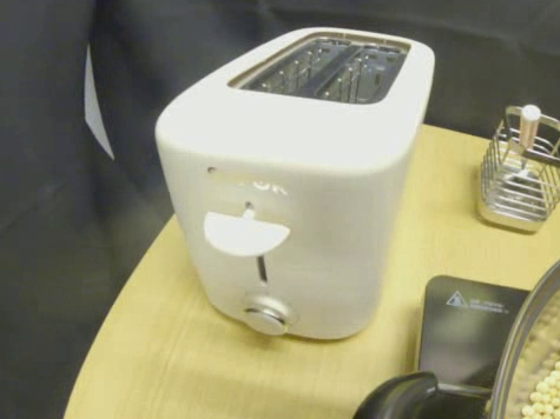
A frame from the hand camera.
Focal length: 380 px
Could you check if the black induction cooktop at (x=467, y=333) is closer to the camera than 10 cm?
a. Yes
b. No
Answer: b.
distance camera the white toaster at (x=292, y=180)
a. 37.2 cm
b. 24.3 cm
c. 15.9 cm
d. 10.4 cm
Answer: c.
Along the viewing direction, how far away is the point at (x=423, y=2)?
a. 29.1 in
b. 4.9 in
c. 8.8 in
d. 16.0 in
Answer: d.
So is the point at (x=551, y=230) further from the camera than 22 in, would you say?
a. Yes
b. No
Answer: b.
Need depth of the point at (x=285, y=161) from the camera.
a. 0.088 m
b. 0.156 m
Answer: b.
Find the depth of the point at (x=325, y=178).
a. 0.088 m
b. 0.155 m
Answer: b.
